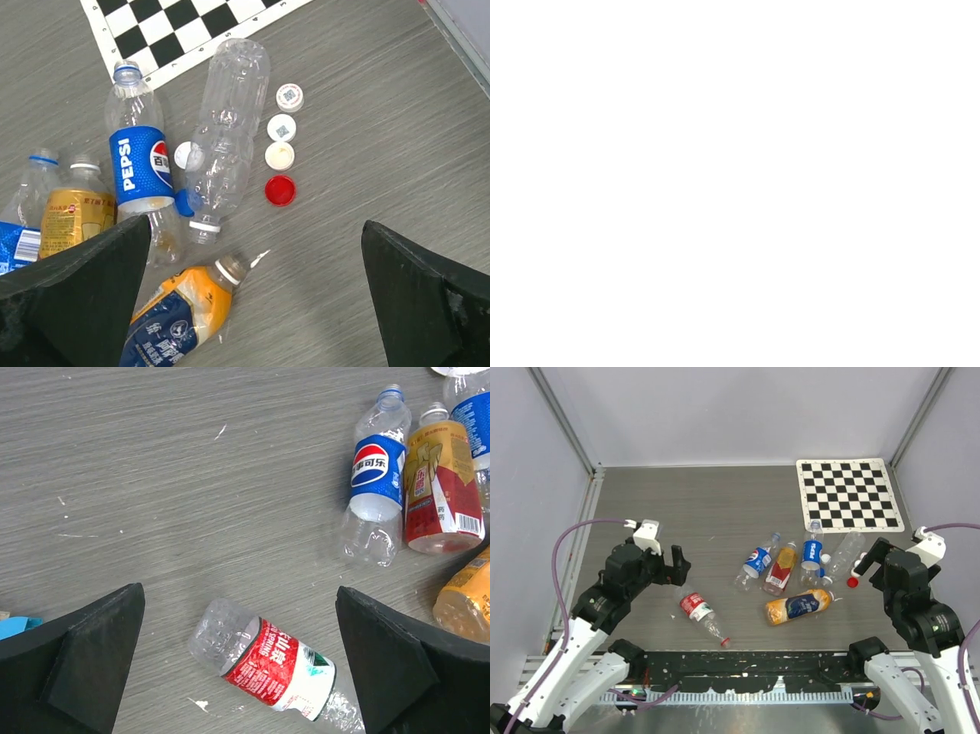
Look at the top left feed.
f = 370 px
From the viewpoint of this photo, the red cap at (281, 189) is 15.2in away.
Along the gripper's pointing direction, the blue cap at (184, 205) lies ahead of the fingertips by 6.1in.
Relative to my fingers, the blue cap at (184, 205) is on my left.
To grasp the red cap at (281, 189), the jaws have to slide right.
